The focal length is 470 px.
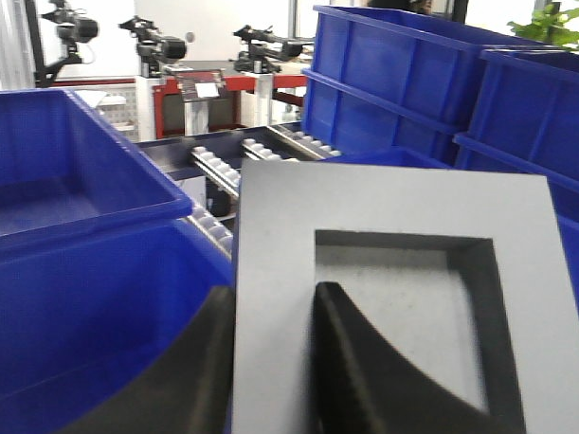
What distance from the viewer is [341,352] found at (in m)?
0.09

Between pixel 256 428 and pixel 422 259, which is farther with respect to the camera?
pixel 422 259

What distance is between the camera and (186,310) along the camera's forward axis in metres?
0.52

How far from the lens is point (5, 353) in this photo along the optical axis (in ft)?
1.47

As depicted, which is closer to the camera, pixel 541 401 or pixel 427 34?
pixel 541 401

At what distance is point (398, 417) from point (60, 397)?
0.51 meters

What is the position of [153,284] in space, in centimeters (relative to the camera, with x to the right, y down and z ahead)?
(-15.1, 7.5, 52.0)

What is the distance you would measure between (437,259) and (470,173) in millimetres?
27

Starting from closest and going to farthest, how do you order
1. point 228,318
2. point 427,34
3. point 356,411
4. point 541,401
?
point 356,411
point 228,318
point 541,401
point 427,34

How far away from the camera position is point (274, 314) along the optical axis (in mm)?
119

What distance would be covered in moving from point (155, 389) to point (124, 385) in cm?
48.1

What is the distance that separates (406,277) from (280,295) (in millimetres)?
40

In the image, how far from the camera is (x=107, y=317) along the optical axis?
1.651 feet

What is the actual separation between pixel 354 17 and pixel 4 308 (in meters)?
0.92

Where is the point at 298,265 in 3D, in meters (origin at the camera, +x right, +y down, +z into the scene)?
(0.003, 0.013, 0.125)

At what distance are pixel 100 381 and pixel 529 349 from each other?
0.48 metres

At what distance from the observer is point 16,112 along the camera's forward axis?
2.582ft

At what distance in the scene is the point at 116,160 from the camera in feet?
2.17

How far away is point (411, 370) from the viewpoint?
0.08 metres

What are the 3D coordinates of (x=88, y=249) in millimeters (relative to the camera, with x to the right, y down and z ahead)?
(-193, 31, 448)

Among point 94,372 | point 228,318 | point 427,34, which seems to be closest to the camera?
point 228,318

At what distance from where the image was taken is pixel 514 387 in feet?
0.40

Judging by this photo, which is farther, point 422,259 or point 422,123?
point 422,123
